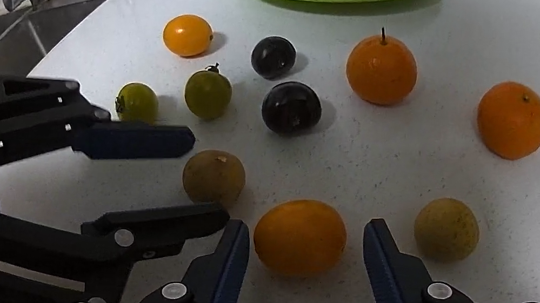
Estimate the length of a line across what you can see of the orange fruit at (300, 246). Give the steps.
True span: about 2.9 cm
Endpoints: (295, 200), (305, 277)
Span in pixels = sqrt((305 - 295)^2 + (277 - 200)^2) = 78 px
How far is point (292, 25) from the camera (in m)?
0.26
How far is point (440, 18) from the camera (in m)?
0.26
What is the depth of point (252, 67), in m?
0.22
